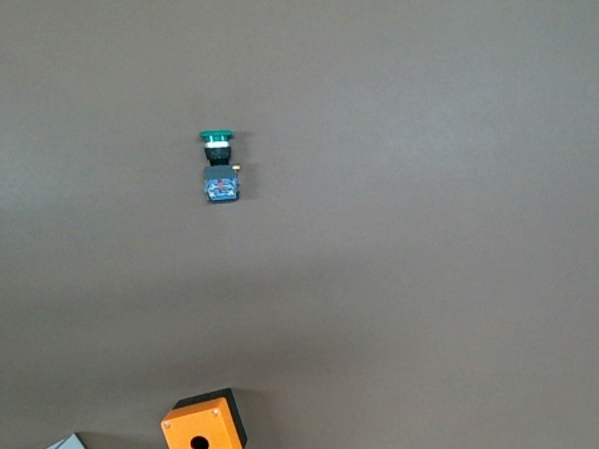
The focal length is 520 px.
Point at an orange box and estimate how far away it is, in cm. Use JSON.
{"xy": [203, 428], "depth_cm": 60.1}
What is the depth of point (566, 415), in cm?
67.9
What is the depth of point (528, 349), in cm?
66.0
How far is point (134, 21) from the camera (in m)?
0.575
